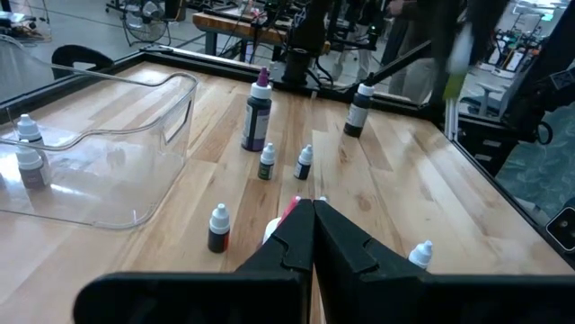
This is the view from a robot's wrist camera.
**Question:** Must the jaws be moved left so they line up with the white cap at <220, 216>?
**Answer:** yep

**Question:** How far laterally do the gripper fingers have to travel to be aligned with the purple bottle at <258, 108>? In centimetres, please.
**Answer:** I'd say 5.5 cm to the left.

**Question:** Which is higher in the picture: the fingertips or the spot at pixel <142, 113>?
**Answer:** The spot at pixel <142, 113> is higher in the picture.

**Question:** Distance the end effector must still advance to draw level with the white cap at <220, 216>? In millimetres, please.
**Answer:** Estimated 122 mm.

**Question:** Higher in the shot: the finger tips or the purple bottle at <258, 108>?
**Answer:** In the shot, the purple bottle at <258, 108> appears higher than the finger tips.

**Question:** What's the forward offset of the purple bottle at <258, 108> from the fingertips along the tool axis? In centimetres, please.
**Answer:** Around 30.5 cm forward.

